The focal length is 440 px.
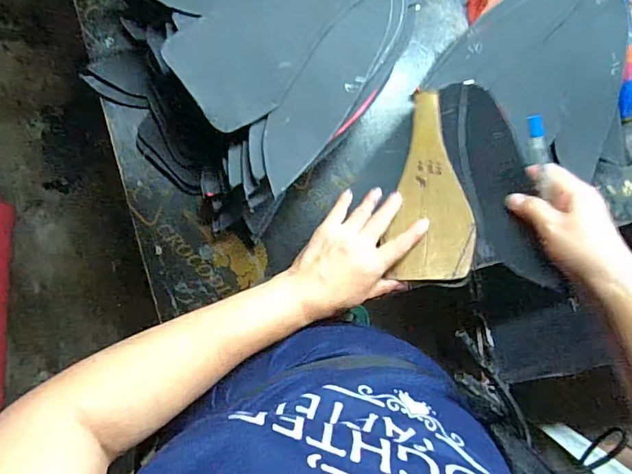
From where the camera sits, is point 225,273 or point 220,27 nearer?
point 220,27

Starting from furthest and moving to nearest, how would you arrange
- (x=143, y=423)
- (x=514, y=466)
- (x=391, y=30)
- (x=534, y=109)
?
(x=534, y=109)
(x=391, y=30)
(x=514, y=466)
(x=143, y=423)

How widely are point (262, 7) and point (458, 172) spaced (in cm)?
24.9

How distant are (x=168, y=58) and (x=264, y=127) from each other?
0.097 meters

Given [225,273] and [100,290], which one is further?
[100,290]

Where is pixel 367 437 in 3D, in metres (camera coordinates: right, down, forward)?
(0.030, 0.116, 0.253)

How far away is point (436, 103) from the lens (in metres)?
0.486

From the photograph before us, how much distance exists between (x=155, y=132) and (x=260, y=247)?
6.39 inches

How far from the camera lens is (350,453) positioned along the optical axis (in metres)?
0.234

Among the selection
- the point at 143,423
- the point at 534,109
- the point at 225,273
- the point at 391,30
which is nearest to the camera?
the point at 143,423

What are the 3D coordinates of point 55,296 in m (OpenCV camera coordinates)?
(-0.672, 0.155, 1.133)

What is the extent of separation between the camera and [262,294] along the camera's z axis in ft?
1.314

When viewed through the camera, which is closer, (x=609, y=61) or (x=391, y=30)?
(x=391, y=30)

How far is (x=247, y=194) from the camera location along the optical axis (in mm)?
399

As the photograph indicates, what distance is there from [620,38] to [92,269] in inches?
47.66

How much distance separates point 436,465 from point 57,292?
1.156 meters

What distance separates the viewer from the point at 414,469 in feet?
0.782

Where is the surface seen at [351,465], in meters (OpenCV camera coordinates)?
(0.019, 0.118, 0.227)

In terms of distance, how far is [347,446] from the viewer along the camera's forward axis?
0.778 ft

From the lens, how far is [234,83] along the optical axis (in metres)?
0.388

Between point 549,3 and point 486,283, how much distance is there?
1.381ft

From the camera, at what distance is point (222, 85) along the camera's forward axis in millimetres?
384

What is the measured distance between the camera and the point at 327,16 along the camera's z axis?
40.6cm
